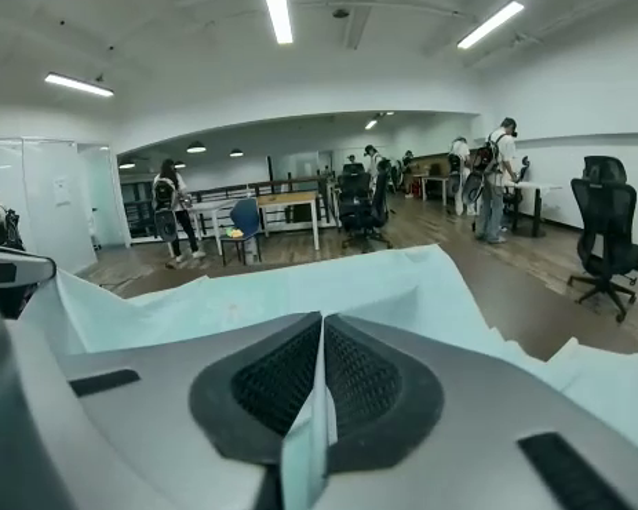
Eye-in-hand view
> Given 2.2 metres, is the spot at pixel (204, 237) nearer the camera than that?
No.
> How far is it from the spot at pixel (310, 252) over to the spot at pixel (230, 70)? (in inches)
135 inches.
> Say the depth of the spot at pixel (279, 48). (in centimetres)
247 centimetres.
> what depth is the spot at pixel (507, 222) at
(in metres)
2.79 metres.
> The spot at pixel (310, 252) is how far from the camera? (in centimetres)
281 centimetres.
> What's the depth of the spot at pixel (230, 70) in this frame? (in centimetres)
262 centimetres.
